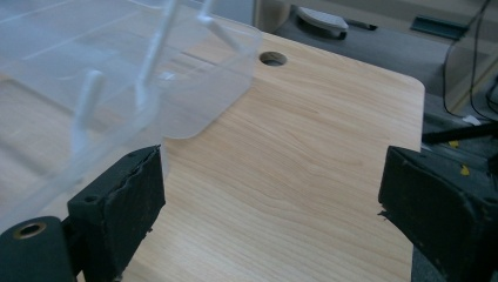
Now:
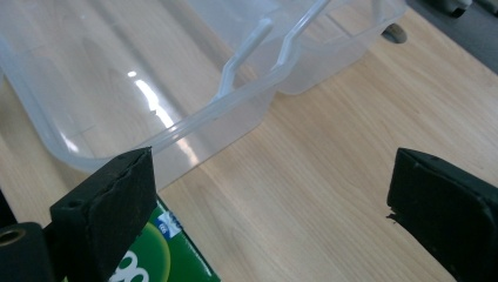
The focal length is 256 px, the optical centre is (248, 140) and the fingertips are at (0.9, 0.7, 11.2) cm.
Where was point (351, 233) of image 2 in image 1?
[291, 248]
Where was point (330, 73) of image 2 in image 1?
[224, 106]
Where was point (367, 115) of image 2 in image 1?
[271, 131]
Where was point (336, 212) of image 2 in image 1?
[269, 232]
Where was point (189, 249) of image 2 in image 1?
out of view
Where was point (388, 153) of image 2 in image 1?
[302, 156]
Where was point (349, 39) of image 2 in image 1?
[215, 67]
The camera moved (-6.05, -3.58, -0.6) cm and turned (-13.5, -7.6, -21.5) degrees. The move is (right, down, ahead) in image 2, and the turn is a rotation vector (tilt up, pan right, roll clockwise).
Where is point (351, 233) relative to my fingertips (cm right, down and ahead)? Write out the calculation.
In image 1: (291, 248)
Lens distortion: small
Without the rotation = (291, 248) rotated by (13.5, 7.6, 21.5) degrees = (292, 199)
Disparity in x = 292 - 351 = -59 px
Pixels from centre = 292 - 248 = 44 px
Depth = (focal length * move right - pixels from centre * move ahead) / disparity = (256 * (-6.05) - 44 * (-0.6)) / (-59) = (-1548.8 - (-26.4)) / (-59) = -1522.4 / (-59) = 25.8 cm
Right of the camera = (x - centre x) * depth / focal length = (351 - 248) * 25.8 / 256 = 10.4 cm
Down from the camera = (y - centre y) * depth / focal length = (233 - 140) * 25.8 / 256 = 9.4 cm
Offset = (right, down, depth) - fingertips = (10.4, 9.4, 25.8) - (0.9, 0.7, 11.2) = (9.5, 8.7, 14.6) cm
Between the fingers? no
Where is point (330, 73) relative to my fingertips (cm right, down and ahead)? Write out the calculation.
In image 1: (224, 106)
Lens distortion: small
Without the rotation = (224, 106) rotated by (13.5, 7.6, 21.5) degrees = (284, 42)
Disparity in x = 284 - 330 = -46 px
Pixels from centre = 284 - 248 = 36 px
Depth = (focal length * move right - pixels from centre * move ahead) / disparity = (256 * (-6.05) - 36 * (-0.6)) / (-46) = (-1548.8 - (-21.6)) / (-46) = -1527.2 / (-46) = 33.2 cm
Right of the camera = (x - centre x) * depth / focal length = (330 - 248) * 33.2 / 256 = 10.6 cm
Down from the camera = (y - centre y) * depth / focal length = (73 - 140) * 33.2 / 256 = -8.7 cm
Offset = (right, down, depth) - fingertips = (10.6, -8.7, 33.2) - (0.9, 0.7, 11.2) = (9.7, -9.4, 22.0) cm
Between the fingers? no
